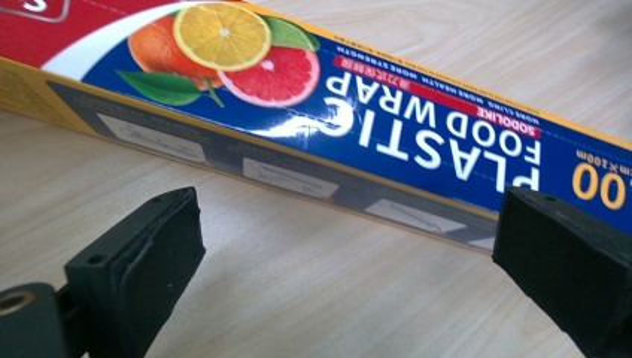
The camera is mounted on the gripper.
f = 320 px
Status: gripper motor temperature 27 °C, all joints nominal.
Input: Please report the distance between the lens and the box located at (358, 127). [mm] Format: JSON
Output: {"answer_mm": 110}
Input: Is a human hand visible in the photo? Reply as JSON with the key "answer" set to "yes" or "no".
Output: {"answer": "no"}
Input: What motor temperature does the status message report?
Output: 27 °C
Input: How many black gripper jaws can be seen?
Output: Two jaws
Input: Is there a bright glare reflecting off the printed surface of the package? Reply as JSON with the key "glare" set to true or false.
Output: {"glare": true}
